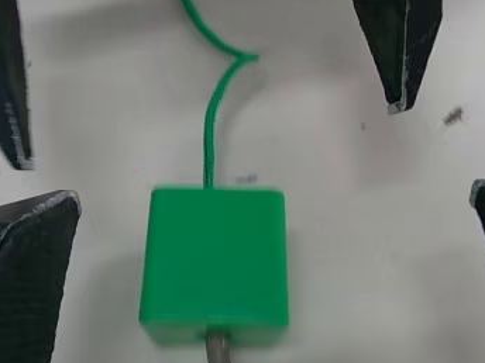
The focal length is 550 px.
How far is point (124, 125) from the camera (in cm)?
15.0
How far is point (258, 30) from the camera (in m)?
0.165
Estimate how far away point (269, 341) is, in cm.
11.9
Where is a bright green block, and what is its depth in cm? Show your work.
Location: (216, 244)
Edges: (145, 265), (285, 265)
Size in the image = 285 − 145 = 140 px
Real size ≈ 2.8 cm
Distance from the camera = focal length × real size / size in the image = 550 × 2.8 / 140 = 11.0 cm
